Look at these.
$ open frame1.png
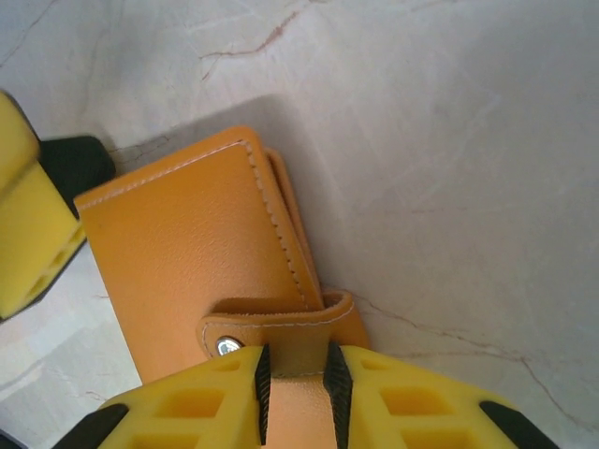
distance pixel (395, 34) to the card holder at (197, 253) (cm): 6.6
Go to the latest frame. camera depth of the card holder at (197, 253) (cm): 9.3
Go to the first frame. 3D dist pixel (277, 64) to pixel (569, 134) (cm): 6.0
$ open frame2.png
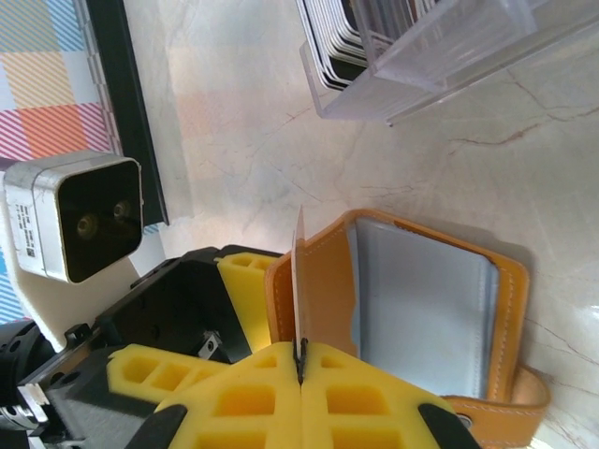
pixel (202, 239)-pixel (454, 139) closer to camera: pixel (454, 139)
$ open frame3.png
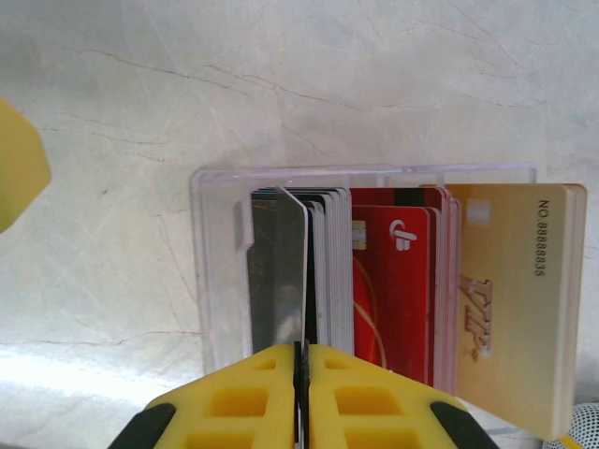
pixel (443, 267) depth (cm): 12.3
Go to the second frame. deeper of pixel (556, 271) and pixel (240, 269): pixel (240, 269)
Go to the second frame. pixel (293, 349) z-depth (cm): 8.5
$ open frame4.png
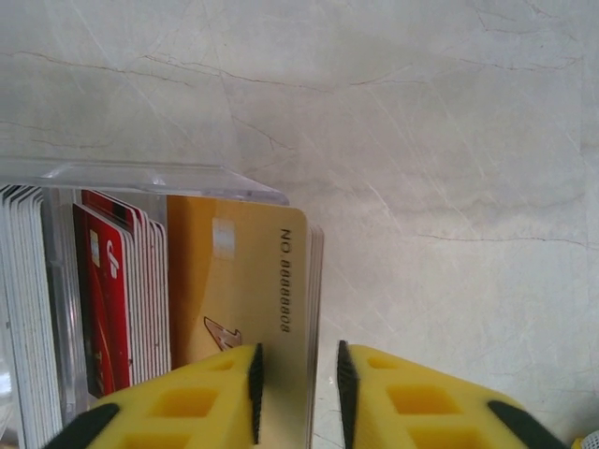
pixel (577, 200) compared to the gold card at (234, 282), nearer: gold card at (234, 282)
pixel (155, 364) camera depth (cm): 10.4
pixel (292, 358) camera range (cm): 9.1
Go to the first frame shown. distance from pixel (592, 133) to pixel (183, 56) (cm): 9.2
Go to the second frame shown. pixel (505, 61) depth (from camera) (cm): 10.8
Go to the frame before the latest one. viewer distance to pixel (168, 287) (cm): 16.3
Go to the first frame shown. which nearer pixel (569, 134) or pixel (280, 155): pixel (569, 134)
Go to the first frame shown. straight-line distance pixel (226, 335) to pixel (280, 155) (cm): 4.8
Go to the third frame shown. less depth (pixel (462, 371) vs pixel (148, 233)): pixel (462, 371)
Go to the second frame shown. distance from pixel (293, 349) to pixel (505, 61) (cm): 10.2
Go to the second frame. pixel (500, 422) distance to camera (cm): 11.7
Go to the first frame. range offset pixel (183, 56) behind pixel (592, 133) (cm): 3.6
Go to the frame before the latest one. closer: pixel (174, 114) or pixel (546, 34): pixel (174, 114)
